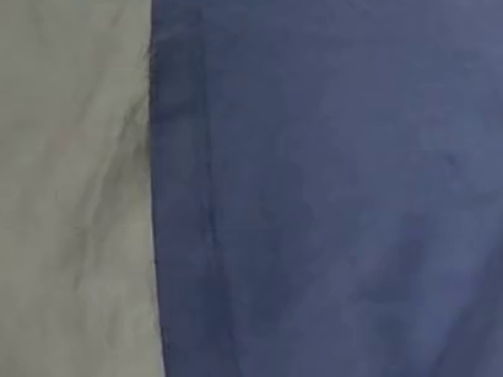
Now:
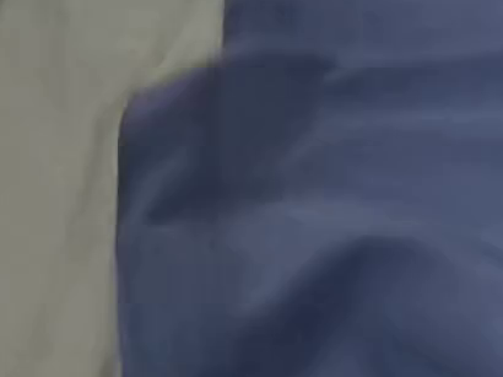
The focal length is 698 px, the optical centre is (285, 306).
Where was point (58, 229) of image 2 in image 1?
[52, 115]
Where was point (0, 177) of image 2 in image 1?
[8, 90]
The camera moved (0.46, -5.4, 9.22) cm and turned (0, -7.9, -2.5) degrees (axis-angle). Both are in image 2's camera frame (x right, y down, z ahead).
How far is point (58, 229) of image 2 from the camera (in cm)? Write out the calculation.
Match in image 1: (52, 115)
Lens distortion: too large to triangulate
Depth by eye ≈ 15.5 cm
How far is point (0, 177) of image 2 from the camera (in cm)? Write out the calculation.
Match in image 1: (8, 90)
Lens distortion: too large to triangulate
Depth by eye ≈ 16.7 cm
